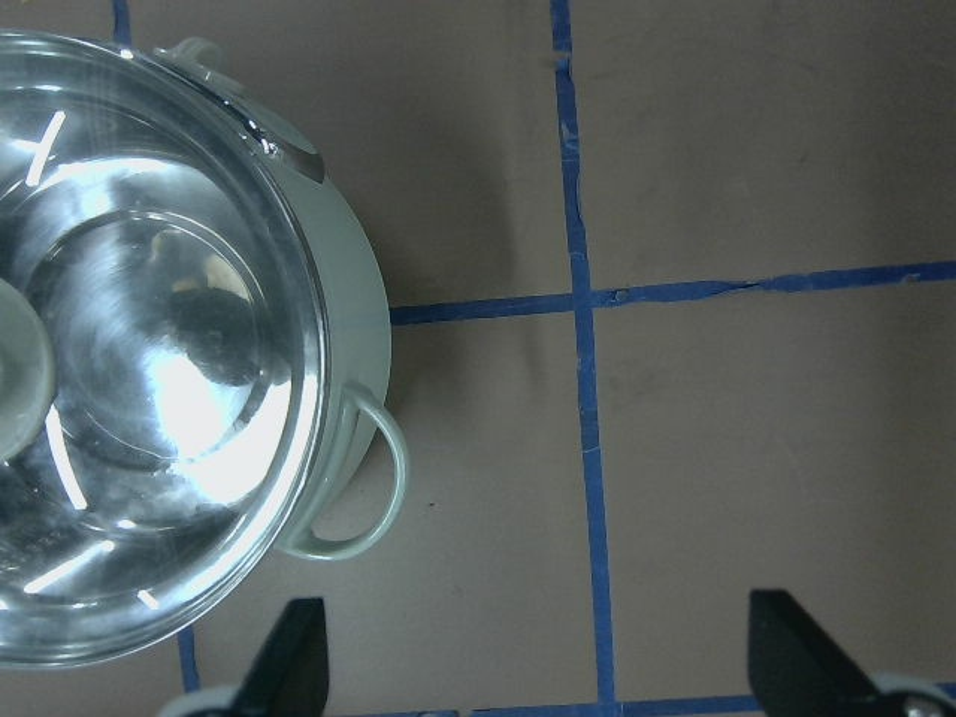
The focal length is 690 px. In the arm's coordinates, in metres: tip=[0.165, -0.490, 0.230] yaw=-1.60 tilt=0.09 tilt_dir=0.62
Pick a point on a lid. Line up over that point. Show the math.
Lid: pixel (154, 471)
Where the gripper would land: (526, 454)
Gap right in the picture ≈ -0.188 m
Gap up in the picture ≈ 0.001 m
Picture right, in the arm's axes = (cos(yaw), sin(yaw)) = (cos(-1.60), sin(-1.60)) = (-0.029, -1.000)
Picture up, in the arm's axes = (-sin(yaw), cos(yaw)) = (1.000, -0.029)
Move = gap right · picture right + gap up · picture up = -0.188 · (-0.029, -1.000) + 0.001 · (1.000, -0.029) = (0.006, 0.188) m
New position = tip + move = (0.165, -0.490) + (0.006, 0.188) = (0.171, -0.302) m
Distance to move = √(0.006² + 0.188²) = 0.188 m
Lined up already (within 0.02 m)? 0.188 ≥ 0.02, so no
